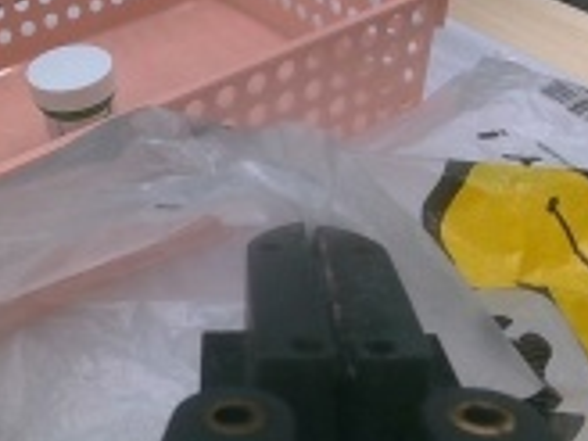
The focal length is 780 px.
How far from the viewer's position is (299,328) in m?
0.085

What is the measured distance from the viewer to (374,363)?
0.256ft

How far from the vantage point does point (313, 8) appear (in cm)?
45.0

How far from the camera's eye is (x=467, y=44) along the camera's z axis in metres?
0.482

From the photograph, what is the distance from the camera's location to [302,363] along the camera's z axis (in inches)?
3.14

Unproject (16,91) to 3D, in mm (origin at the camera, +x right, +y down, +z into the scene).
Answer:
(-163, -75, 447)

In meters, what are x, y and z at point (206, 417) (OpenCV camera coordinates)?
(-0.008, 0.018, 0.071)

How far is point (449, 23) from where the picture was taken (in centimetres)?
50.4

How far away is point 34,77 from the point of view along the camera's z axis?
0.353m

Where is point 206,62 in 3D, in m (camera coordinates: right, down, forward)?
(-0.053, -0.093, 0.461)

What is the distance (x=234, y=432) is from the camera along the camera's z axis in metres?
0.069

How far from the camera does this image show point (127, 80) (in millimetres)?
451
